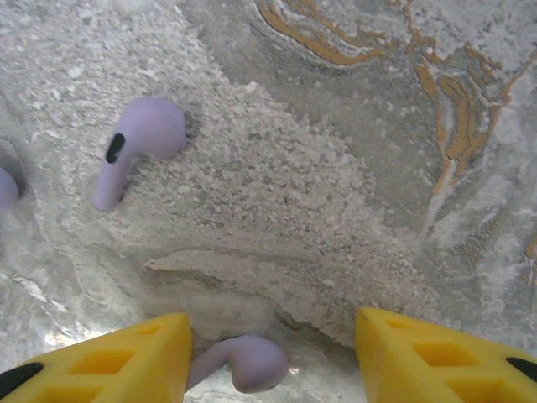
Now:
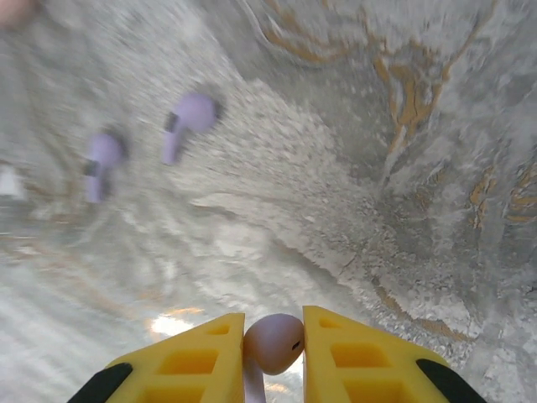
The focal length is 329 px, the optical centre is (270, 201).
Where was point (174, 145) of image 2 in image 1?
[115, 181]
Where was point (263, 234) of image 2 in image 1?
[262, 306]
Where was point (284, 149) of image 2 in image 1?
[291, 187]
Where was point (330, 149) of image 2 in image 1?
[357, 187]
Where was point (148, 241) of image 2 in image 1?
[72, 325]
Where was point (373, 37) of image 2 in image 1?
[418, 35]
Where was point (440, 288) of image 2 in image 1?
hidden
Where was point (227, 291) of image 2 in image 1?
[207, 387]
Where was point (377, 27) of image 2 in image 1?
[423, 21]
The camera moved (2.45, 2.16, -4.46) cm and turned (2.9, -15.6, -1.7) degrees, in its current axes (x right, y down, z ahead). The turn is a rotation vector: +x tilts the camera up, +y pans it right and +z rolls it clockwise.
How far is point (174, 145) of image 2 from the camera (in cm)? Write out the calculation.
Match in image 1: (115, 181)
Lens distortion: small
Corrected for the turn = (115, 181) rotated by (-2.9, 15.6, 1.7) degrees = (215, 196)
Disparity in y = 196 − 145 = 51 px
Pixels from centre = 196 − 201 = -5 px
Depth = (focal length × move down − pixels from centre × move ahead) ÷ disparity = (329 × 2.16 − (-5) × (-4.46)) ÷ 51 = (710.64 − 22.3) ÷ 51 = 688.34 ÷ 51 = 13.5 cm
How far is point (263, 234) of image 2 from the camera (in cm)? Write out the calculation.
Match in image 1: (262, 306)
Lens distortion: small
Corrected for the turn = (262, 306) rotated by (-2.9, 15.6, 1.7) degrees = (350, 329)
Disparity in y = 329 − 234 = 95 px
Pixels from centre = 329 − 201 = 128 px
Depth = (focal length × move down − pixels from centre × move ahead) ÷ disparity = (329 × 2.16 − 128 × (-4.46)) ÷ 95 = (710.64 − (-570.88)) ÷ 95 = 1281.52 ÷ 95 = 13.5 cm
